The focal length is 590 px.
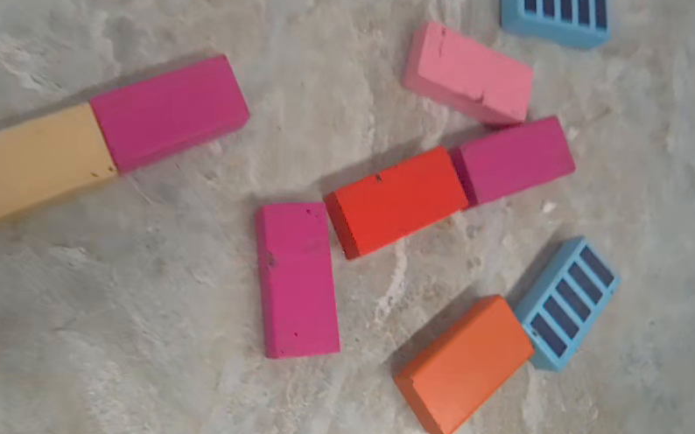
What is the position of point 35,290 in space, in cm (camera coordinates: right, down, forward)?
(-12.3, 2.7, 21.5)

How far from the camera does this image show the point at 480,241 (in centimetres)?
30.0

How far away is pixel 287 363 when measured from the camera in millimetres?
249

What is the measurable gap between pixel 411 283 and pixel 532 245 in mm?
71

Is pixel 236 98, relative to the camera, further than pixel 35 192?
Yes

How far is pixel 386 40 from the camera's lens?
0.300 meters

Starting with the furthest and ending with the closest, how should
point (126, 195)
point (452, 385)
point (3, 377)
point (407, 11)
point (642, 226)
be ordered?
point (642, 226) > point (407, 11) > point (452, 385) > point (126, 195) > point (3, 377)

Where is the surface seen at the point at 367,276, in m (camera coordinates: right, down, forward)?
(0.007, 0.026, 0.272)

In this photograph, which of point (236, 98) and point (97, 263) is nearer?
point (97, 263)

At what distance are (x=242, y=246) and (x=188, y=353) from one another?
4.8cm

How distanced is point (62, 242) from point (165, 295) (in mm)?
46

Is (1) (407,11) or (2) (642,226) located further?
(2) (642,226)

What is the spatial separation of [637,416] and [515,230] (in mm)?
107

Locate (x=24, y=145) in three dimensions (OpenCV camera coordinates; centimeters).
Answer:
(-12.4, -2.6, 21.0)

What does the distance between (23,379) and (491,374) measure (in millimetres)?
196

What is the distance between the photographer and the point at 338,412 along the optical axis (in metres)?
0.254

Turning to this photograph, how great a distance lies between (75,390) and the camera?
0.214 metres

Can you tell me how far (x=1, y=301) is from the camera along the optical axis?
0.209 metres

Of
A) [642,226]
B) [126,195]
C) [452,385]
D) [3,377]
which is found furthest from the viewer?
[642,226]

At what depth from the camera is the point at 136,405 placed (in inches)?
8.74

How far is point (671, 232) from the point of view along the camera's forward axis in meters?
0.350

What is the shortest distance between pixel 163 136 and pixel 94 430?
112mm

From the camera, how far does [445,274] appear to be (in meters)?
0.288
